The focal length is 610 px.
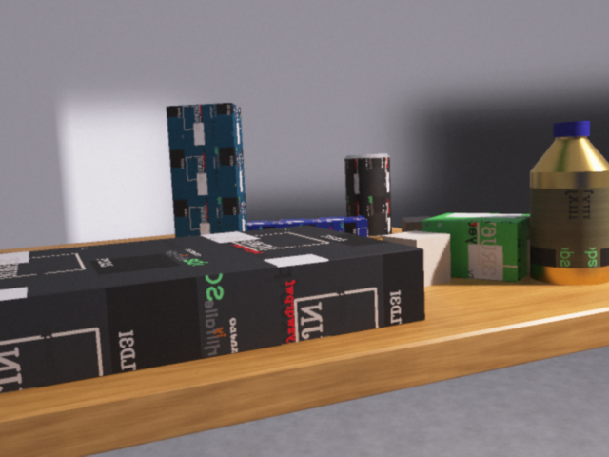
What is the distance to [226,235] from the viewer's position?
0.566 m

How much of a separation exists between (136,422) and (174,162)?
41.7 centimetres

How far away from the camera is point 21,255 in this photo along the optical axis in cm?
49.5

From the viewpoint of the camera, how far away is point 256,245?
495 mm

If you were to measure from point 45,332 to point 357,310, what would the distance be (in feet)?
0.658

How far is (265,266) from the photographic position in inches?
15.62

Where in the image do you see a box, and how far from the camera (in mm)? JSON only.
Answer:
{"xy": [485, 245], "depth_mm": 572}

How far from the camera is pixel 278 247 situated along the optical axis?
0.479 meters

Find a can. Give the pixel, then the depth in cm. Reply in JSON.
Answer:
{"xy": [369, 191], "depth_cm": 87.3}

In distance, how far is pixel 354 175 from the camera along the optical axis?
87.8cm

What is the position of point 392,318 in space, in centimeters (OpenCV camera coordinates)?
(6.3, 6.4, 43.6)

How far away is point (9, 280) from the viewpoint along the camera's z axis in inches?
15.18

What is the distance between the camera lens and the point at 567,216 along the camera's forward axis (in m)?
0.535

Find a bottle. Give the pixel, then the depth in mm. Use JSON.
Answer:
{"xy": [571, 210], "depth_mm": 533}

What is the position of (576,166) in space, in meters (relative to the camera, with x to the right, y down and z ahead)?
(0.234, -0.054, 0.531)

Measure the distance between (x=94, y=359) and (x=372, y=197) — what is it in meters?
0.577

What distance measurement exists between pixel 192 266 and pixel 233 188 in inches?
11.83

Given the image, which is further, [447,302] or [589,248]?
[589,248]

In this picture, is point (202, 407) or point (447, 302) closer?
point (202, 407)
